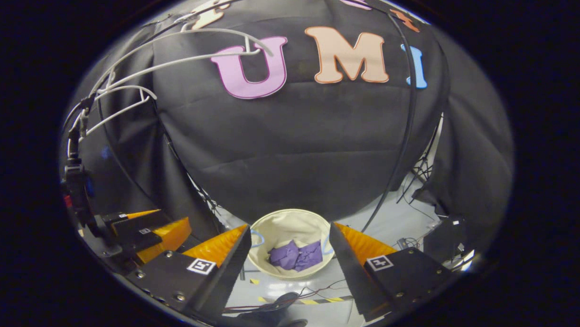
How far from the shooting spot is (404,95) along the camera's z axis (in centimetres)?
48.2

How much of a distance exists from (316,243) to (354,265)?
31.32 inches

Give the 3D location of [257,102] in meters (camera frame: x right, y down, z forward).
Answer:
(-0.120, -0.258, 0.519)

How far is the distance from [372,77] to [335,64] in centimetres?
16.6

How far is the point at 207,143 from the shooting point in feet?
1.852

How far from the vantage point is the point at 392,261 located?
0.191 ft

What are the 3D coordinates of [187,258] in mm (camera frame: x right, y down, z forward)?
(-65, 68, 62)

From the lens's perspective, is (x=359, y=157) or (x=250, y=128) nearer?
(x=250, y=128)

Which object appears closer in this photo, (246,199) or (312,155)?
(312,155)

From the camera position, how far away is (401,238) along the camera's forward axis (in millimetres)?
749

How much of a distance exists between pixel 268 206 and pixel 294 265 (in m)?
0.428

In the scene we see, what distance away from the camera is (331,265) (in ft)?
2.246

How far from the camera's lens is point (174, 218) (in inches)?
24.93

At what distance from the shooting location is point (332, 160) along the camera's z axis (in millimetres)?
683

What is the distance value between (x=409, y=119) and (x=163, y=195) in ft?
3.360

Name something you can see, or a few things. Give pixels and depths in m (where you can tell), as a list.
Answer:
- hamper (287,222): 0.704 m
- hangers (172,60)

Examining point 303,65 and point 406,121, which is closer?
point 303,65

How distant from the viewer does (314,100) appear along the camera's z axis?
522 millimetres
